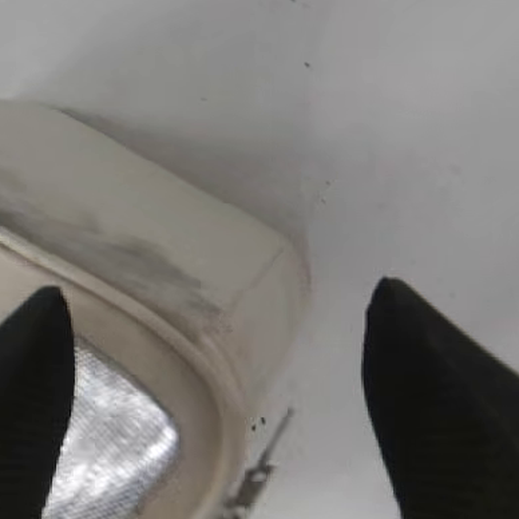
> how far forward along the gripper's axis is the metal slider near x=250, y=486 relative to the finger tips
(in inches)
About 4.4 inches along the axis.
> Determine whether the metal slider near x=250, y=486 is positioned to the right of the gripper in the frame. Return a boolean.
True
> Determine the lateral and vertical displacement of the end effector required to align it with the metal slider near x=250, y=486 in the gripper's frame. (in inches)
Move 0.6 inches to the right and 6.3 inches down.
